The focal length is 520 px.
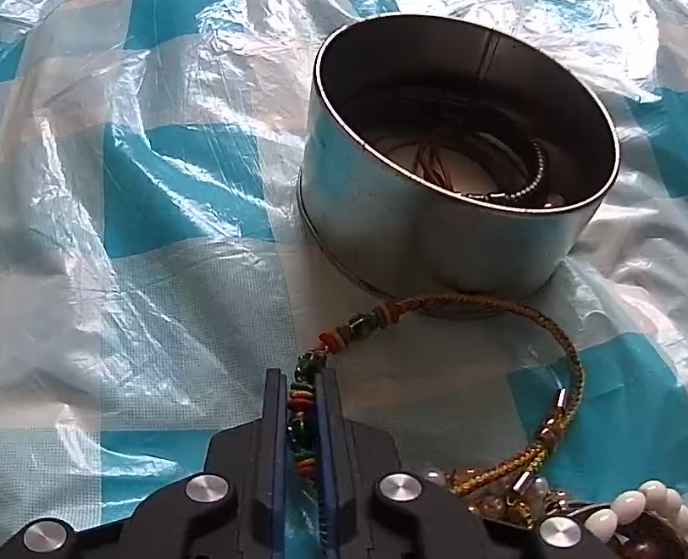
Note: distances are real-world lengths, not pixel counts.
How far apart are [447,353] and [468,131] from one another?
0.091 meters

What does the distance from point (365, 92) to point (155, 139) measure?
0.077 metres

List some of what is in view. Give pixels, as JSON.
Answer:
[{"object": "round metal tin", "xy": [455, 178]}]

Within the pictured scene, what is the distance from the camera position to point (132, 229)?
0.497ft

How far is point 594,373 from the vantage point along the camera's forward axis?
143mm

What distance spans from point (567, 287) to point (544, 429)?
0.056 m

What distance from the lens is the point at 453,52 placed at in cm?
18.1

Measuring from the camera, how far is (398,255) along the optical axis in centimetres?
14.4

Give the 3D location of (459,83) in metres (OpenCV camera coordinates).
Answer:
(0.046, -0.074, 0.187)

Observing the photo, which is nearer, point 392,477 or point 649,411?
point 392,477

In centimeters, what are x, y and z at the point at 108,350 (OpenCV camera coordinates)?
(-6.3, 2.0, 12.9)

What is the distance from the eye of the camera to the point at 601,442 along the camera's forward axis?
0.131 m

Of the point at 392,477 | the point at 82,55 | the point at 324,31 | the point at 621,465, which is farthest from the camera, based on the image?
the point at 324,31

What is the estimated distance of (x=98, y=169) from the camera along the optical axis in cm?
16.0

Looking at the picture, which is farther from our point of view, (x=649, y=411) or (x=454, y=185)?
(x=454, y=185)

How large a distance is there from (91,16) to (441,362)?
0.754 feet

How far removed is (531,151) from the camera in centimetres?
17.8

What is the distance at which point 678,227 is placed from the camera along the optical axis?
183 mm
